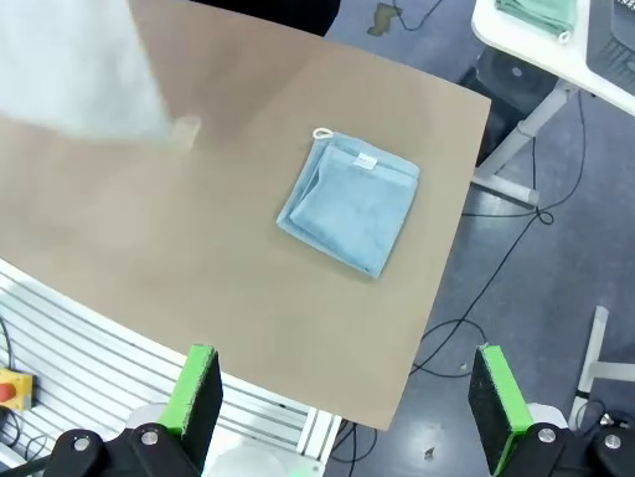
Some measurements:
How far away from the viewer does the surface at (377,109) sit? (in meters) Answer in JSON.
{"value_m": 0.747}
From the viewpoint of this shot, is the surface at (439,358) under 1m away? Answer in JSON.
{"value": false}
